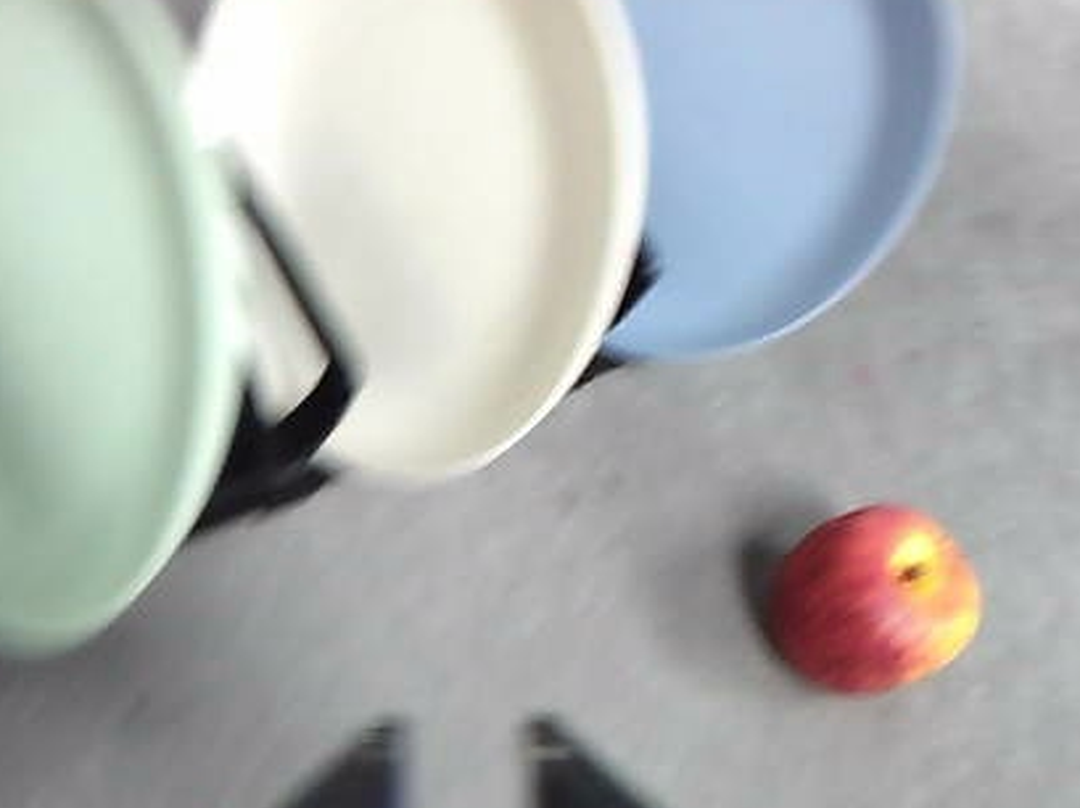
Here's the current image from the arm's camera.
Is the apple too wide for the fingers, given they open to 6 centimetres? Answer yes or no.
yes
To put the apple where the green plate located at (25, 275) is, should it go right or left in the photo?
left
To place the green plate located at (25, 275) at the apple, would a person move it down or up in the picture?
down
